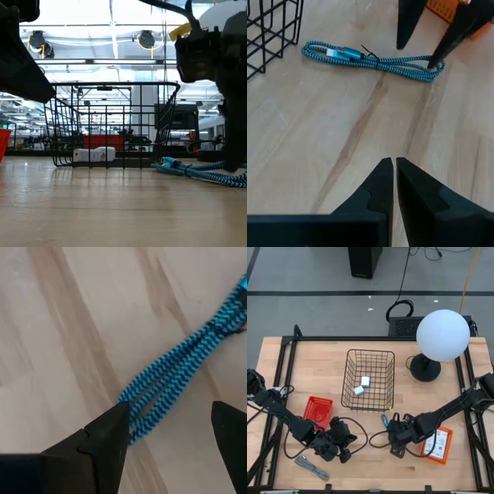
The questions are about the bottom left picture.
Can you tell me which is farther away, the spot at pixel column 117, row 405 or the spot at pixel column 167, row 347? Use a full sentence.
Given the spot at pixel column 117, row 405 and the spot at pixel column 167, row 347, the farther one from the lens is the spot at pixel column 167, row 347.
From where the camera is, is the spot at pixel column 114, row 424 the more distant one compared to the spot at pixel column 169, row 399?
no
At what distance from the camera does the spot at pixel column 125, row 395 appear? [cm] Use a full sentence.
The scene depth at the spot at pixel column 125, row 395 is 12 cm.
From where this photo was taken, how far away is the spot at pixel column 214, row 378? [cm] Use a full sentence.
From the viewpoint of this photo, the spot at pixel column 214, row 378 is 11 cm away.
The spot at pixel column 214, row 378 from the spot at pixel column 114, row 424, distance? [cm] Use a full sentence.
The estimated distance from the spot at pixel column 114, row 424 to the spot at pixel column 214, row 378 is 6 cm.
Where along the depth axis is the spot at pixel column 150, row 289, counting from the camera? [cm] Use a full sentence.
The distance from the camera to the spot at pixel column 150, row 289 is 12 cm.
